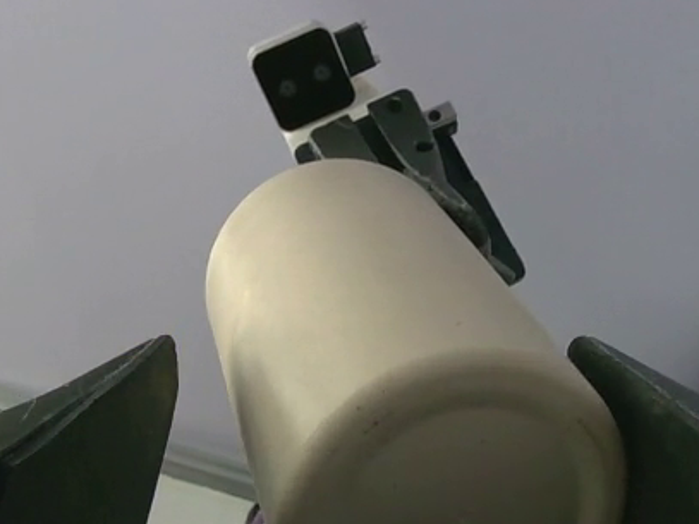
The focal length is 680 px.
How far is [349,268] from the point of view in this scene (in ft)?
0.41

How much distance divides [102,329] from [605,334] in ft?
1.89

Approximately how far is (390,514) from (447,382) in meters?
0.02

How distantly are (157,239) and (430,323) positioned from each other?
26.48 inches

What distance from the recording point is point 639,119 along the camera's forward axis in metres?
0.63

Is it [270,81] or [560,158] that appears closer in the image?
[270,81]

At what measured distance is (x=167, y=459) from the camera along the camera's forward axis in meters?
0.84

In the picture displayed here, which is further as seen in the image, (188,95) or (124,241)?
(124,241)

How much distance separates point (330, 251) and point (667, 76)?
0.59 m

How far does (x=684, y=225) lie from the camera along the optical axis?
673mm

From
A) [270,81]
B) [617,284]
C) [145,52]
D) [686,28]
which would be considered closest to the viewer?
[270,81]

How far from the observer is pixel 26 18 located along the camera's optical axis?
0.65m

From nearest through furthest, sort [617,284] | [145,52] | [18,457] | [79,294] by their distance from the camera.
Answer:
[18,457] < [145,52] < [617,284] < [79,294]

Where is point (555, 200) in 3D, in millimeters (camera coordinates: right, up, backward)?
(209, 62, -676)

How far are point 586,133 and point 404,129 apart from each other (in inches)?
16.32

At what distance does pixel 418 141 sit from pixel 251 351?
0.580 feet

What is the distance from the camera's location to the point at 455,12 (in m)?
0.61

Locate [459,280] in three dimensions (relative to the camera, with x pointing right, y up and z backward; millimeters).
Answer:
(20, -3, -119)

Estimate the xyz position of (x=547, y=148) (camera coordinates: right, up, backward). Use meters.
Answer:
(0.193, 0.111, -0.654)

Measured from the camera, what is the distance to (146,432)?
130 millimetres

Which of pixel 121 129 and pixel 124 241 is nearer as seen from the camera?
pixel 121 129

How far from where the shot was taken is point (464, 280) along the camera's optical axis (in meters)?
0.12

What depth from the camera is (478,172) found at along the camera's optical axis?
26.47 inches
